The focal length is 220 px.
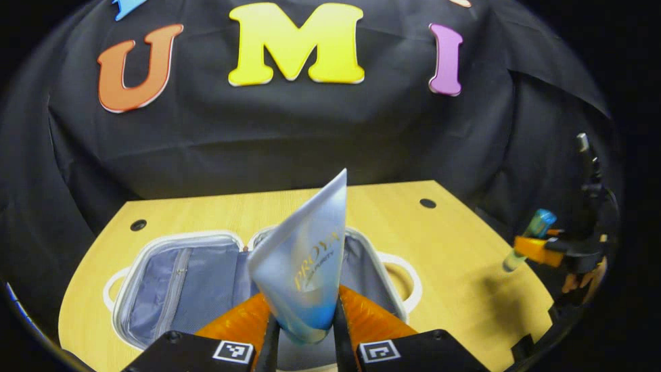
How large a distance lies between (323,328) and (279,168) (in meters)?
0.486

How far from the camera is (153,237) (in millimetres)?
344

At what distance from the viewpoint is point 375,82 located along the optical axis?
1.588 ft

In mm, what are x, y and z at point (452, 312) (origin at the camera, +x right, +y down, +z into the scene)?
(206, 225, 248)

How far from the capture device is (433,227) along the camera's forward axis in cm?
46.8

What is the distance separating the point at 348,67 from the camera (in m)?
0.454

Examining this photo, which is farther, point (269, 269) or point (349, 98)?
point (349, 98)

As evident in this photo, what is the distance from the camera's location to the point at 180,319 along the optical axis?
18.0 centimetres

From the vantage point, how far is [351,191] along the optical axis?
24.02 inches

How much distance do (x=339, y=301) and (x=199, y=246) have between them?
12.04 inches

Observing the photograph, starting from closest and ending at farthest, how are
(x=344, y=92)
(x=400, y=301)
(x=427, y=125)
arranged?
(x=400, y=301) < (x=344, y=92) < (x=427, y=125)

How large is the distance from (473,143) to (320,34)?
612 mm

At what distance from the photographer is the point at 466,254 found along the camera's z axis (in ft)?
1.251

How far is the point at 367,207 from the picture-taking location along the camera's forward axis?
537mm

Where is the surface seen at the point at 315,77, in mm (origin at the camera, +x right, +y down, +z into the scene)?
(-30, -295, 453)

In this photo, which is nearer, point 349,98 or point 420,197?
point 349,98

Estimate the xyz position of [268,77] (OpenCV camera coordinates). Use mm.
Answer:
(-139, -292, 430)

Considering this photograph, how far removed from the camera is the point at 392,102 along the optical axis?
519 millimetres

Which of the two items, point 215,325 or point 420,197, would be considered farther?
point 420,197

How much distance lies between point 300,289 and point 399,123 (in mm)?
570

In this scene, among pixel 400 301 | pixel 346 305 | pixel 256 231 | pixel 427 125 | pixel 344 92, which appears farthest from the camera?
pixel 427 125

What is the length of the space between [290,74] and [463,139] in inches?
22.77

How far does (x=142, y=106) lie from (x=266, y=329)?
63.4 centimetres
